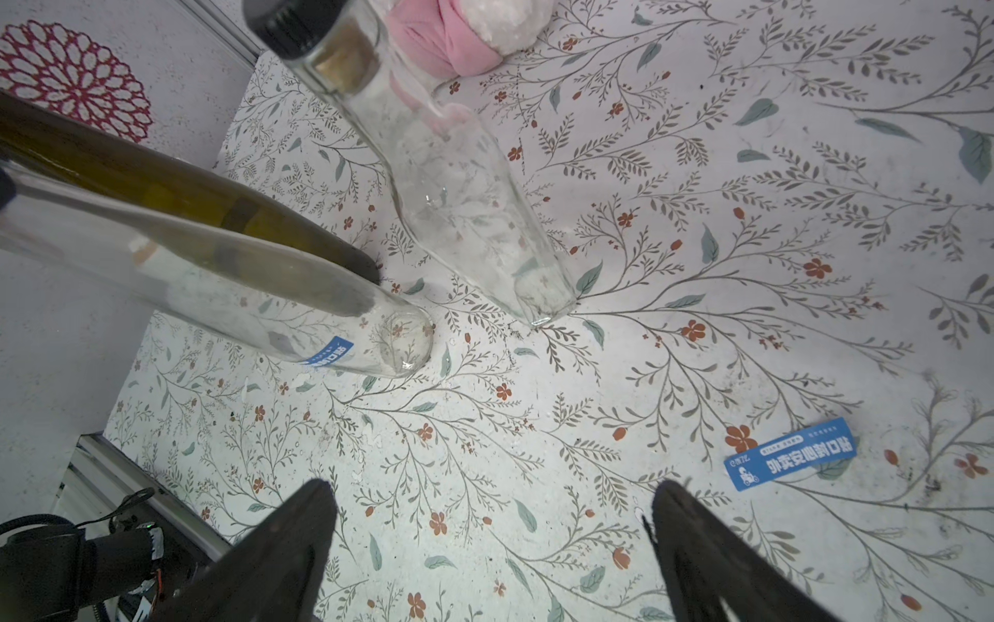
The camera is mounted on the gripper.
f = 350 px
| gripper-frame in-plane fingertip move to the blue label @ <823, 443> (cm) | 21.1 right; 8.7 down |
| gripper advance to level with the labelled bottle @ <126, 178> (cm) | 16.8 |
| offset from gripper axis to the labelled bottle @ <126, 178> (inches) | 9.3 left; 2.2 up |
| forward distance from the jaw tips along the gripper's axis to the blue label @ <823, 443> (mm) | 101 |
